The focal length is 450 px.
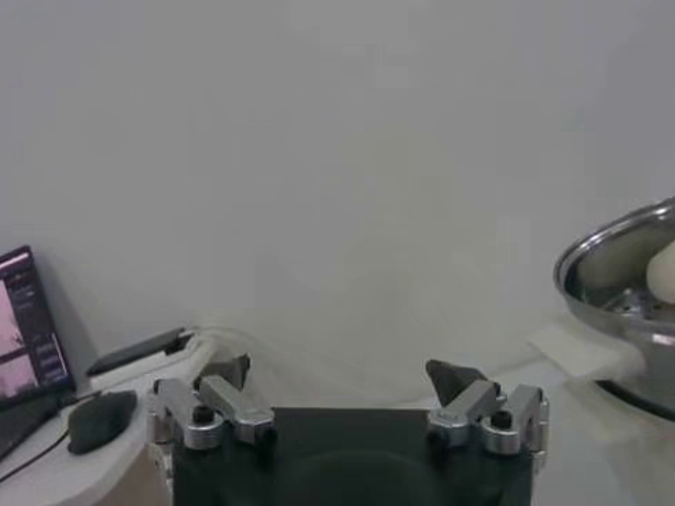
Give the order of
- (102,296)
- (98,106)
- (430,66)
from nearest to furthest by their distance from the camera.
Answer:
(430,66) → (98,106) → (102,296)

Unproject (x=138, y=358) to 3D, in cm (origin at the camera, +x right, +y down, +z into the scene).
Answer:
(-30.1, 15.8, 67.0)

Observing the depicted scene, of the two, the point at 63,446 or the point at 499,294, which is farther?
the point at 499,294

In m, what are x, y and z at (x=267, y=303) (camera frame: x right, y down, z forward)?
(-0.110, 0.078, 0.707)

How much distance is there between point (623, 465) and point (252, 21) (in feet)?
2.15

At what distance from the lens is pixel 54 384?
70.1 centimetres

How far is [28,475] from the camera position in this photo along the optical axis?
457mm

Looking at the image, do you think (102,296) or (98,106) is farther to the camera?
(102,296)

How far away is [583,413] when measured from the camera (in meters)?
0.35

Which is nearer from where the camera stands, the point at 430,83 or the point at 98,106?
the point at 430,83

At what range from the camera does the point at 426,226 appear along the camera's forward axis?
2.159ft

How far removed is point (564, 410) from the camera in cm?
56.5

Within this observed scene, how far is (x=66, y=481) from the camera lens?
41.3 cm

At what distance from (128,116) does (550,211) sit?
0.63 m

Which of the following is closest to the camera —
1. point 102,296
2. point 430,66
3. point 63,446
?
point 63,446

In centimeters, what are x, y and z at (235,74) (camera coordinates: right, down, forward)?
(-14.6, -25.4, 64.0)

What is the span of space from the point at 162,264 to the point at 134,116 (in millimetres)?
230

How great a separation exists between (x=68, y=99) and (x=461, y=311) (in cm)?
67.5

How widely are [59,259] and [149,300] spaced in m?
0.17

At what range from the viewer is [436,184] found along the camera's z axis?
645 millimetres

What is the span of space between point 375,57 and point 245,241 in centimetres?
32.3

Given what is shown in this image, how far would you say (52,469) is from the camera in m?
0.45

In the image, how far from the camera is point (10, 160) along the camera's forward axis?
699mm
